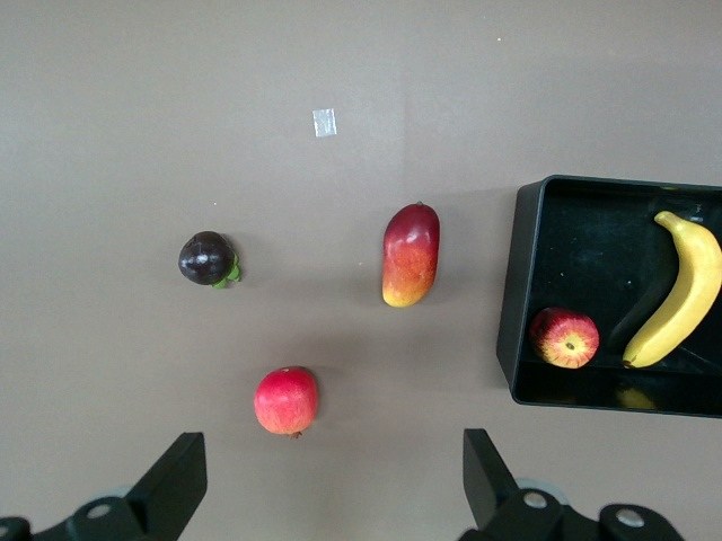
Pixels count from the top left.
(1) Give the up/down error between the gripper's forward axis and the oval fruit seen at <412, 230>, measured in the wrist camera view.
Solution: 0.083 metres up
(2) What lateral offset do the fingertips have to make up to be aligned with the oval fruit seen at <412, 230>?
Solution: 0.062 metres right
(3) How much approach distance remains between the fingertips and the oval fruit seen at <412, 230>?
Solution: 0.320 metres
